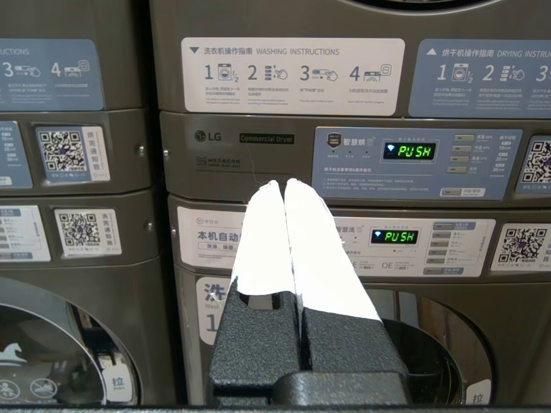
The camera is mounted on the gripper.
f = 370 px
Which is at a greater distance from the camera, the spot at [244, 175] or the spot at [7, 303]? the spot at [7, 303]
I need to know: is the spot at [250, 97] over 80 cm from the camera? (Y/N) N
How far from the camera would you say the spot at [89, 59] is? 50.2 cm
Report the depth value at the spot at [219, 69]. 49.0 cm
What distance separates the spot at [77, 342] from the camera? 69.6 cm
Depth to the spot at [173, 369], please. 77.4 cm
